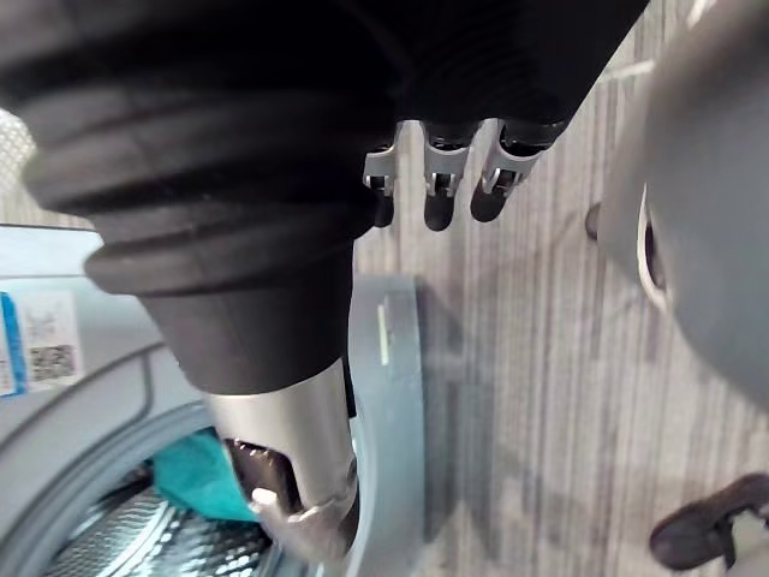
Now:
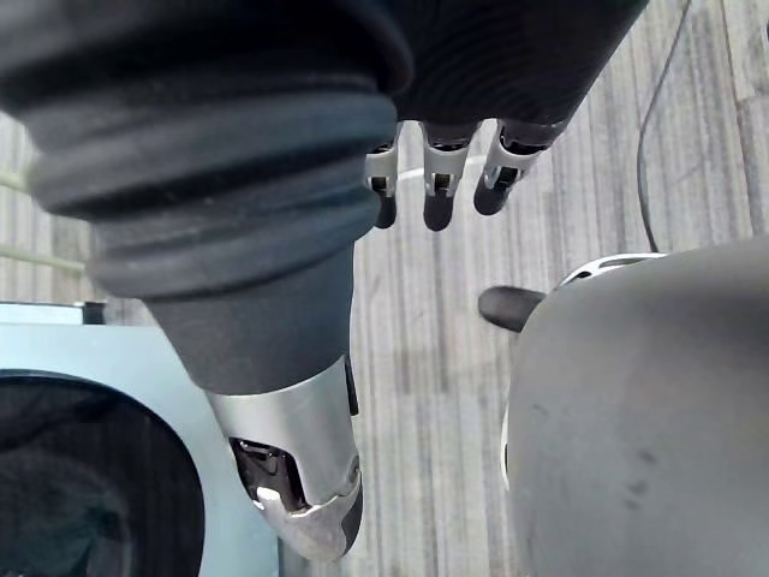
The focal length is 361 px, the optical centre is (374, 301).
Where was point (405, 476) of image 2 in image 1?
[596, 441]
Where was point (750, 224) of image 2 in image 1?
out of view
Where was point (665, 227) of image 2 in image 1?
out of view
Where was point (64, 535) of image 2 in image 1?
hidden
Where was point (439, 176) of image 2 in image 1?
on the gripper
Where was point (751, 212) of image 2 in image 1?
out of view
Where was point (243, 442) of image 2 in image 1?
on the gripper
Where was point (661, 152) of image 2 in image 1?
out of view
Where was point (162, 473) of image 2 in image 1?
hidden
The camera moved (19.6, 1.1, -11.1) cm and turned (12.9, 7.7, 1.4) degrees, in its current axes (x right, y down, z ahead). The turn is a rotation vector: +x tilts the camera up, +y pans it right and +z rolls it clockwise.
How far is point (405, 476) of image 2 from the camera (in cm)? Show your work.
Match in image 1: (596, 441)
Lens distortion: small
Without the rotation = (596, 441) rotated by (-12.9, -7.7, -1.4) degrees = (559, 524)
Parallax in x = 559 - 405 = 154 px
Pixels from centre = 559 - 374 = 185 px
Depth = (focal length * move right - pixels from centre * move ahead) / parallax = (361 * 19.6 - 185 * (-11.1)) / 154 = (7075.6 - (-2053.5)) / 154 = 9129.1 / 154 = 59.3 cm
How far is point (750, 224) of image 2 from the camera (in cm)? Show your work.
Match in image 1: out of view, so can't triangulate
Depth by eye ≈ 44.8 cm
